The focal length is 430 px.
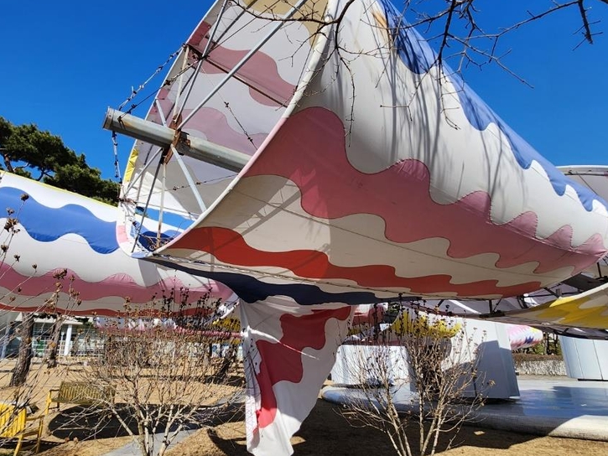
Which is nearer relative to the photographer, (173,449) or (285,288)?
(285,288)

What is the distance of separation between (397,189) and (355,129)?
28.8 inches

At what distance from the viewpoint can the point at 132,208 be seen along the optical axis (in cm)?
591

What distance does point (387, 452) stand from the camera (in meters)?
9.39

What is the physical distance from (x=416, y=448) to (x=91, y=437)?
281 inches

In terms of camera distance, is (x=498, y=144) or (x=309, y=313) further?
(x=309, y=313)

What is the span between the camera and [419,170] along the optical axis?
3.62 meters

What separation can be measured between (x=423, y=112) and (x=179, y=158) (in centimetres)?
213

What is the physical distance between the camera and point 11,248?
19.3 feet

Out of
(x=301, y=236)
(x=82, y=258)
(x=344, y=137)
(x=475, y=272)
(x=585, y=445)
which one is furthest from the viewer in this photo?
(x=585, y=445)

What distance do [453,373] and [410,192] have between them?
11.8ft

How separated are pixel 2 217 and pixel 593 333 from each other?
14175mm

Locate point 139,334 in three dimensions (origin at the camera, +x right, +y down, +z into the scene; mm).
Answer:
(-2445, 1574, 6113)

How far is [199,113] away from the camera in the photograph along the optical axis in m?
5.73

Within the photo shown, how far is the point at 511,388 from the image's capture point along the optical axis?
15912 millimetres

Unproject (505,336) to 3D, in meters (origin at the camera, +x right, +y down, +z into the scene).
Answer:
(6.64, 3.66, 16.15)

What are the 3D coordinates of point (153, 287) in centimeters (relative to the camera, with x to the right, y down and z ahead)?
(-284, 110, 779)

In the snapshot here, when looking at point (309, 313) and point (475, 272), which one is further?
point (309, 313)

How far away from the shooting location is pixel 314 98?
2.83 m

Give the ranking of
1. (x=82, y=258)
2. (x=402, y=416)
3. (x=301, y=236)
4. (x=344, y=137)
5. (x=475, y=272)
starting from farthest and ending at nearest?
(x=402, y=416)
(x=82, y=258)
(x=475, y=272)
(x=301, y=236)
(x=344, y=137)

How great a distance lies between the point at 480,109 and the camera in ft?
14.7

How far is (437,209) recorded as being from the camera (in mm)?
4012

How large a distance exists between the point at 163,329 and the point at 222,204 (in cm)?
370
